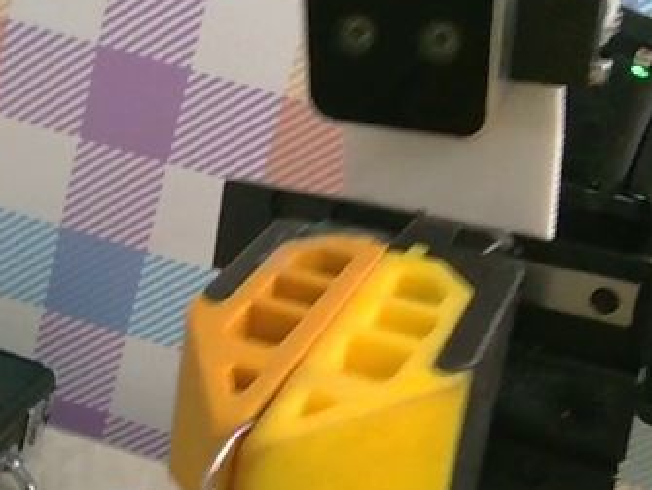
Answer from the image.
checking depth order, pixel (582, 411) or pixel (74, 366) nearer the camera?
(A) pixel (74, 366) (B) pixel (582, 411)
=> B
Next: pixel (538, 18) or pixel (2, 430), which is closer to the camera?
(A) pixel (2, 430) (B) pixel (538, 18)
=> B
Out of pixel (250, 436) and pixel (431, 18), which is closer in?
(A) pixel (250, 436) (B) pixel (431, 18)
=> A
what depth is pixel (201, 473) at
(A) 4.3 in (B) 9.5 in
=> A
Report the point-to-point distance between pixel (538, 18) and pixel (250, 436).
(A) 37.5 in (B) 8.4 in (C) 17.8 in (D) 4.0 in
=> D
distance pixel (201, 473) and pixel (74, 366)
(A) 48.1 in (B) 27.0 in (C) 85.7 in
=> B
